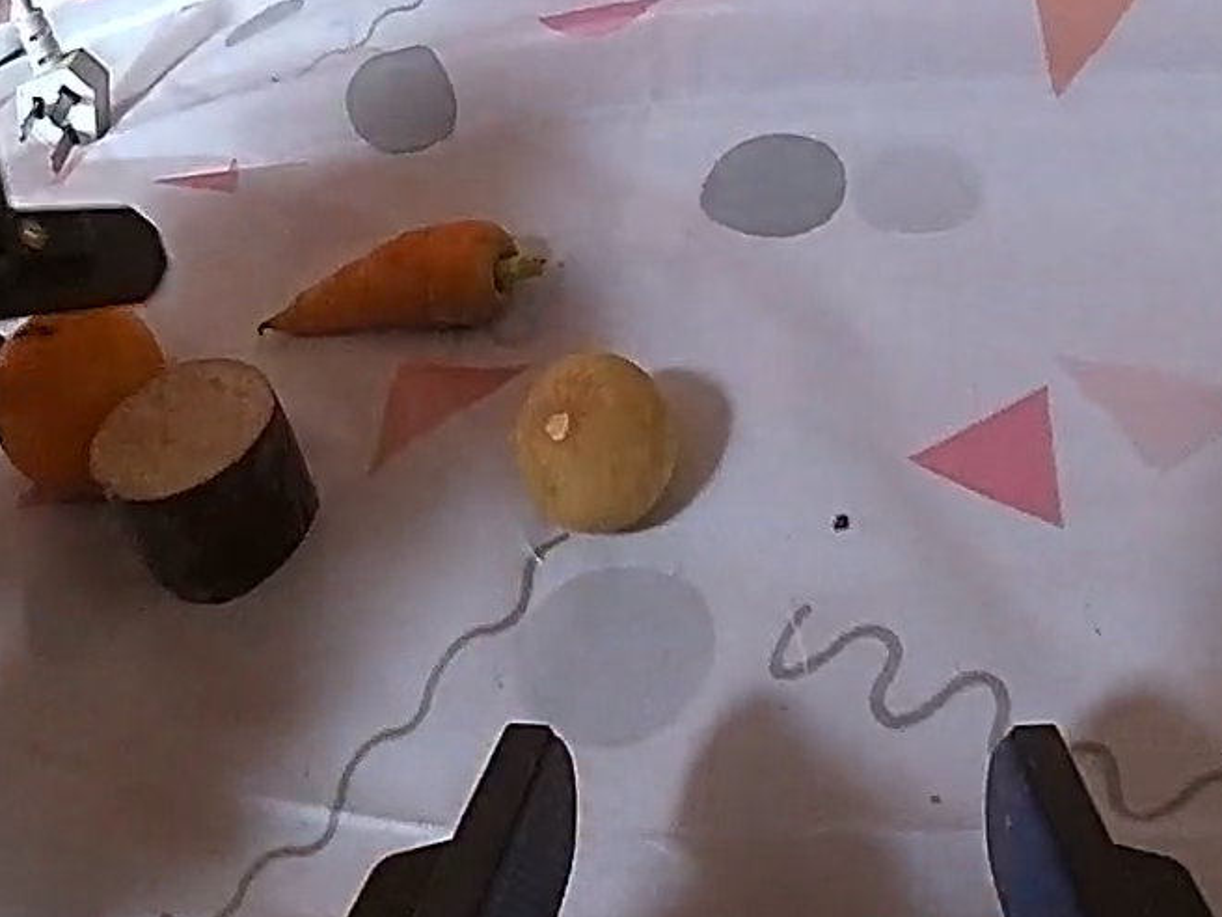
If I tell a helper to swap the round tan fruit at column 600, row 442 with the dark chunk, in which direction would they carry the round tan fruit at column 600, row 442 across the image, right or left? Left
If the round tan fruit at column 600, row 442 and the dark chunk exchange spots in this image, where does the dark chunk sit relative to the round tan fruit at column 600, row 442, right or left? Right
